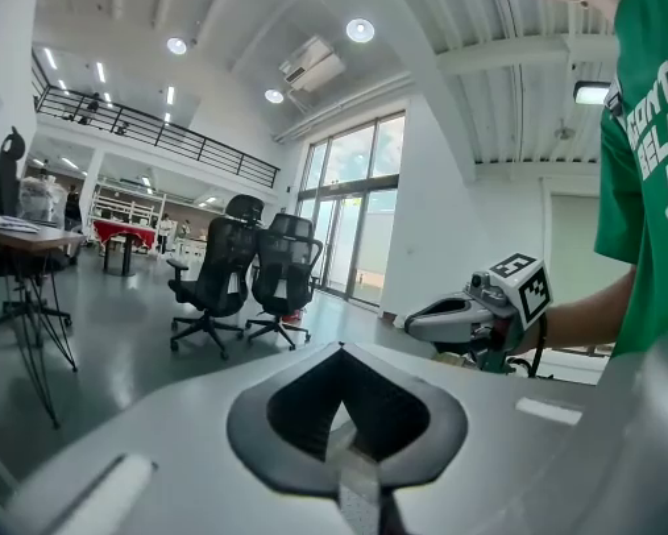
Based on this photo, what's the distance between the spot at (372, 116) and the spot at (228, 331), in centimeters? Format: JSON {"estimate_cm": 539.7}
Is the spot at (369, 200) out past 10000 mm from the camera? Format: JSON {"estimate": false}
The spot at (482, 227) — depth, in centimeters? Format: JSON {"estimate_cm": 245.1}
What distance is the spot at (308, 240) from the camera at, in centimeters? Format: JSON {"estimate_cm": 152.0}
